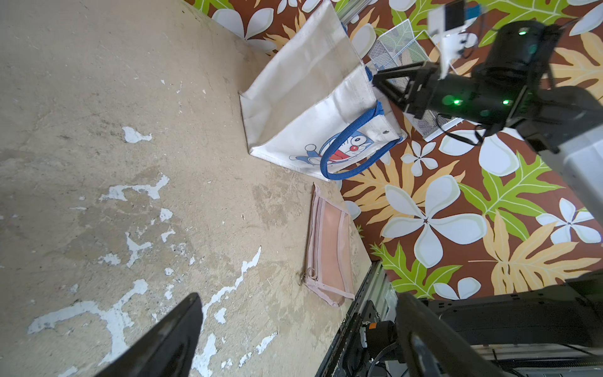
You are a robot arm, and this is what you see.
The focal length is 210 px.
Straight-line range from the fingertips to the canvas bag seen at (317,124): 326 millimetres.
The pink pouch seen at (327,274) lies ahead of the gripper tips, along the gripper axis, by 231 millimetres.
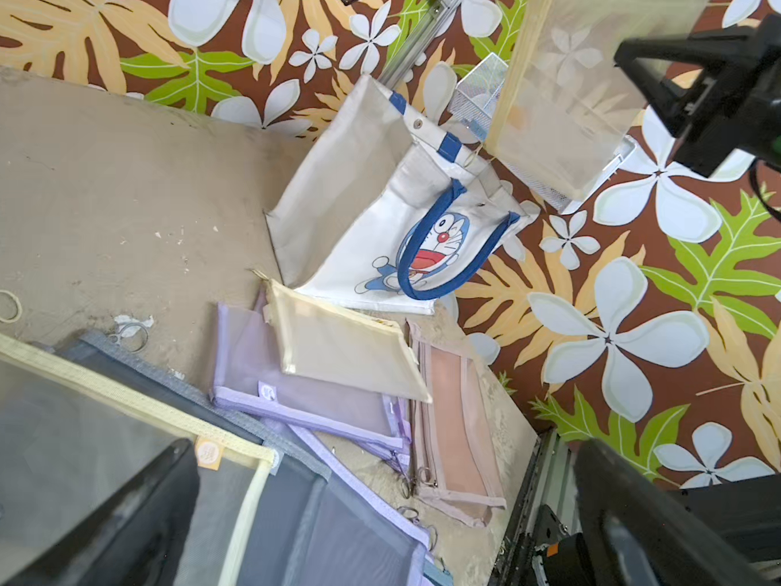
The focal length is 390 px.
Straight-line range from the fingertips to the canvas bag seen at (392,216): 370 millimetres.
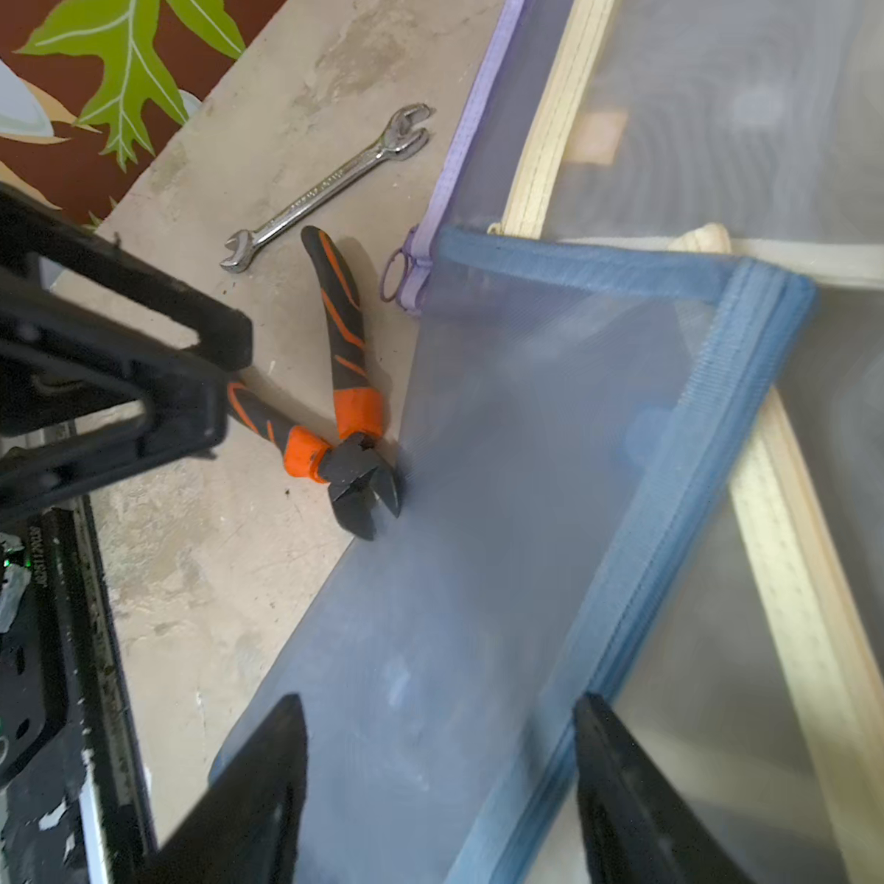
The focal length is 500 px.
Straight-line range from the fingertips to the wrench seen at (402,139): 268 millimetres.
